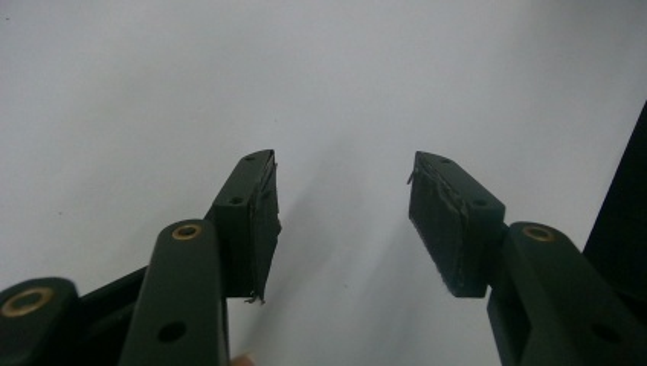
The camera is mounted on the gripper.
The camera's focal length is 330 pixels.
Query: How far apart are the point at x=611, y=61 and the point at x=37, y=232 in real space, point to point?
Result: 28.1 cm
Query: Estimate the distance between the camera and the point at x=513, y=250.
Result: 7.0 cm
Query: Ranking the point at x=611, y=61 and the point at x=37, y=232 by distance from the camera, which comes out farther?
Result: the point at x=611, y=61
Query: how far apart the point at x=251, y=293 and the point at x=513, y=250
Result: 6.0 cm
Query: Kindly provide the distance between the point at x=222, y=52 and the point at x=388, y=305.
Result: 13.5 cm
